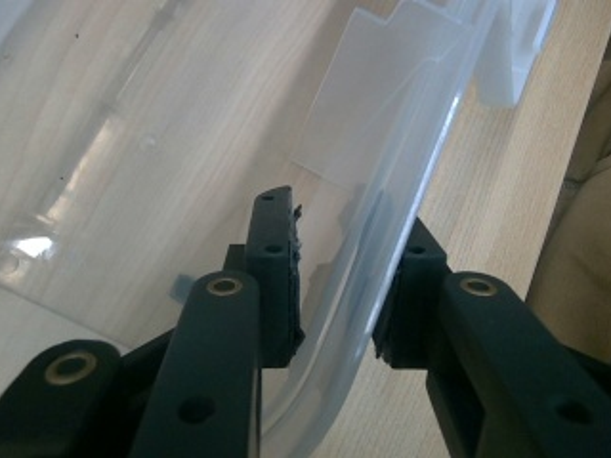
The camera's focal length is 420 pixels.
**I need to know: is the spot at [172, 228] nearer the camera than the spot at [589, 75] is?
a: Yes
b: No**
a

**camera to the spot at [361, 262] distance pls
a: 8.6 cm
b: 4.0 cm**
a

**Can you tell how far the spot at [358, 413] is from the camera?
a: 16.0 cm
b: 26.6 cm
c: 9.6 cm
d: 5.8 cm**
a

